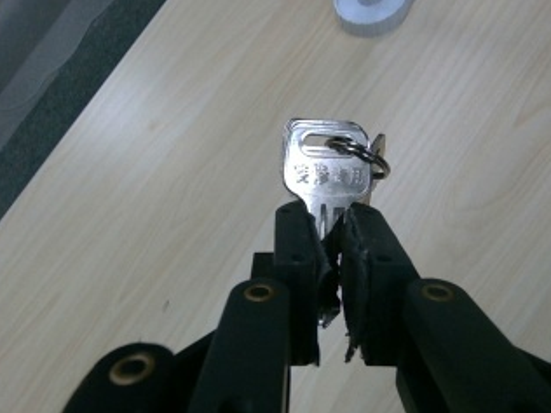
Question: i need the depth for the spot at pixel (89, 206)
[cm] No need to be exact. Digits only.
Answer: 35

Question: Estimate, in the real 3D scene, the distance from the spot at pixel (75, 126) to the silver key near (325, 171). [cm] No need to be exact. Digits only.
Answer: 35

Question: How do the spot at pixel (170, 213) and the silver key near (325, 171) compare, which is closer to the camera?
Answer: silver key near (325, 171)

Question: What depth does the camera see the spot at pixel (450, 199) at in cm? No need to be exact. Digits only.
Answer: 25

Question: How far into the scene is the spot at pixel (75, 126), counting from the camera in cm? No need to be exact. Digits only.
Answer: 38

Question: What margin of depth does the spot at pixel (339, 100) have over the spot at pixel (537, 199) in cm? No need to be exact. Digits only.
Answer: 6

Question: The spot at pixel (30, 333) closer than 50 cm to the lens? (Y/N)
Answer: Y

